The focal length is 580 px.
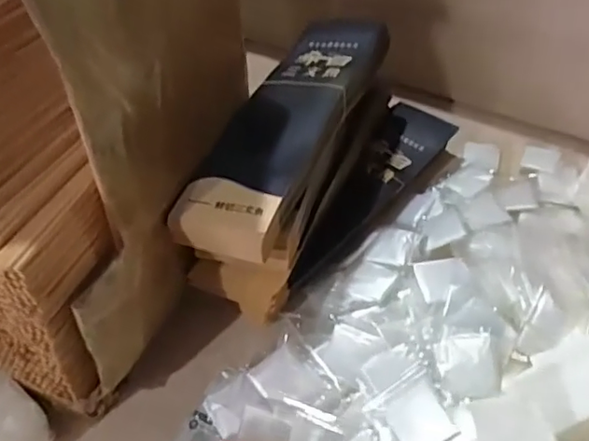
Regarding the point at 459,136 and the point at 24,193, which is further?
the point at 459,136

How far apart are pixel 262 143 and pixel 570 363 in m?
0.265

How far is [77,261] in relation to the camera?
35.2 centimetres

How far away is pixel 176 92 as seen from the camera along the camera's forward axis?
1.230ft

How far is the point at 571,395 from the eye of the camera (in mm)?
379

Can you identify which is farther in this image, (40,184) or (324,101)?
(324,101)

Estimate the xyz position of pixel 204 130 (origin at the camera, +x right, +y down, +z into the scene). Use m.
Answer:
(-0.067, -0.067, 0.429)

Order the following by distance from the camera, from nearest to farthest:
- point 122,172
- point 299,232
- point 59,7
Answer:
point 59,7
point 122,172
point 299,232

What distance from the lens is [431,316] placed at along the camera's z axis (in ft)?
1.414

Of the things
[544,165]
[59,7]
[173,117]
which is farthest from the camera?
[544,165]

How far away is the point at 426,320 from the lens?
0.429 metres

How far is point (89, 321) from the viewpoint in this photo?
0.358 m

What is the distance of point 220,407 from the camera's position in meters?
0.424

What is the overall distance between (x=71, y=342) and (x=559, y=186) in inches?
17.56

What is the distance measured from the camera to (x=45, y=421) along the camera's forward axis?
41.3 cm

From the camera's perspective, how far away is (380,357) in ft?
1.358

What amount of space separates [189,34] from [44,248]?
0.530 feet

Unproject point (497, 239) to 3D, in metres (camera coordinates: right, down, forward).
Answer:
(0.171, 0.016, 0.487)

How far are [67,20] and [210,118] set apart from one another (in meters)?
0.163

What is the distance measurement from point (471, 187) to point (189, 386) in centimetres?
31.0

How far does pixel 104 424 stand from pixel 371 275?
9.36 inches

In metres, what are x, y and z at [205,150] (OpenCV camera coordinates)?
(-0.067, -0.053, 0.435)

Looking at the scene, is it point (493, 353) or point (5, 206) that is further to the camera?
point (493, 353)
